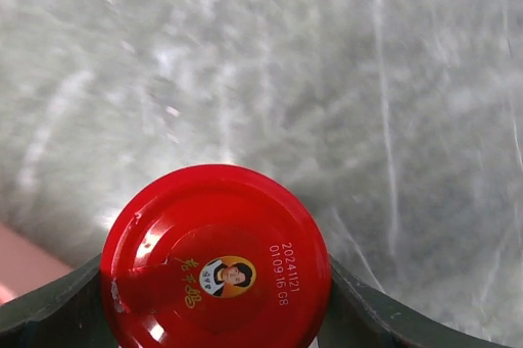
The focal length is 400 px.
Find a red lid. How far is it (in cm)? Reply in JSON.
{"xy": [215, 264], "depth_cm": 10.7}
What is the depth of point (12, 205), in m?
0.295
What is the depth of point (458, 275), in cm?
25.1
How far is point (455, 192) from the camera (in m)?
0.249
